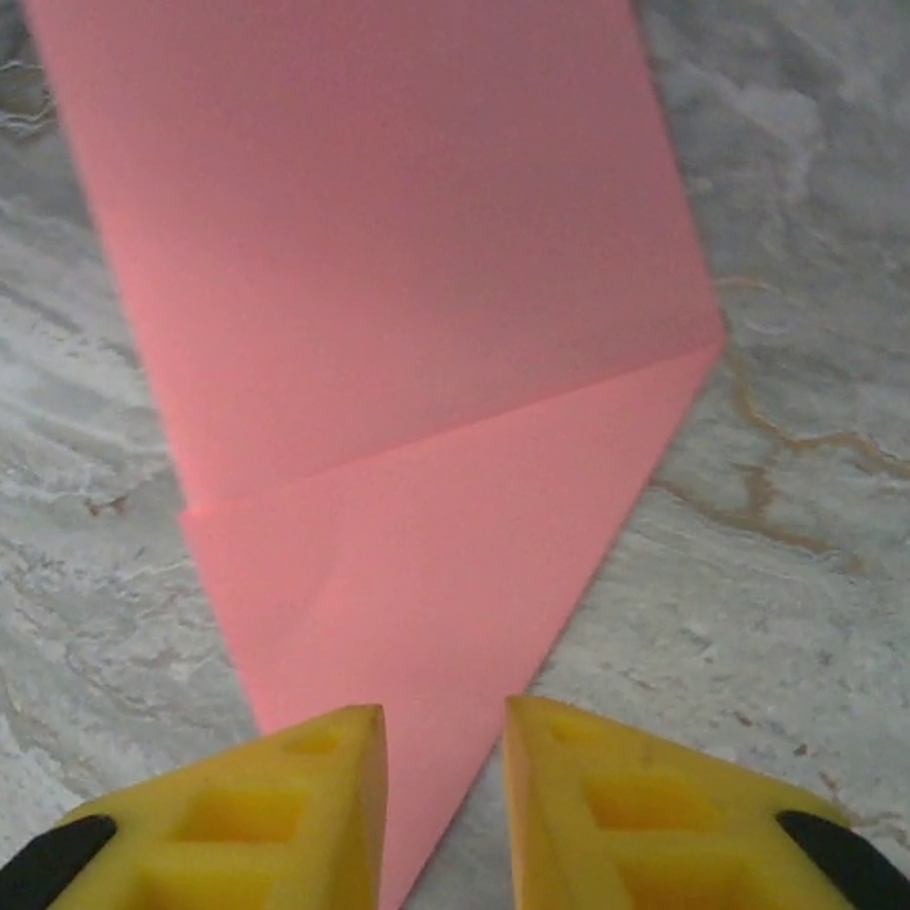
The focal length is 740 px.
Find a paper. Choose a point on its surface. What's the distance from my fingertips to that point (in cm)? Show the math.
Where the fingertips would meet: at (447, 736), depth ≈ 9.3 cm
Paper: at (399, 323), depth ≈ 13.6 cm
Ahead = object depth − fingertip depth = 13.6 − 9.3 = 4.3 cm
Right of the fingertips ≈ -0.8 cm
Down from the fingertips ≈ -6.0 cm
Distance = √(ahead² + right² + down²) = √(4.3² + (-0.8)² + (-6.0)²) = 7.4 cm
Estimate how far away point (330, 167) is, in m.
0.139
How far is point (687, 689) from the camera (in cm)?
12.3
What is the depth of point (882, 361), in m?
0.110
